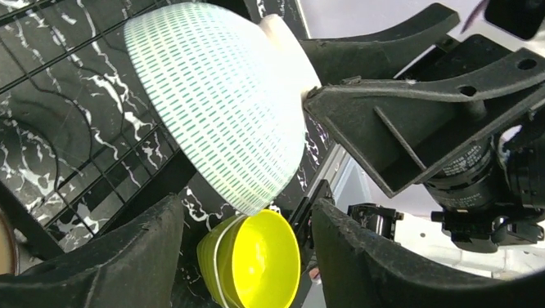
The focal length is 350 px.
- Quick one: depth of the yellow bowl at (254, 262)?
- 42.4 cm
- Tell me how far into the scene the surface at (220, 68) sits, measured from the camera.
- 12.4 cm
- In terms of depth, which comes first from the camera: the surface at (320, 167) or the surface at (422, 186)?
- the surface at (320, 167)
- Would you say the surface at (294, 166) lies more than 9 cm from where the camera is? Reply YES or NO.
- YES
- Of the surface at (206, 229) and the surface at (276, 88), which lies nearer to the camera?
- the surface at (276, 88)
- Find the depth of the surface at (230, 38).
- 12.9 cm
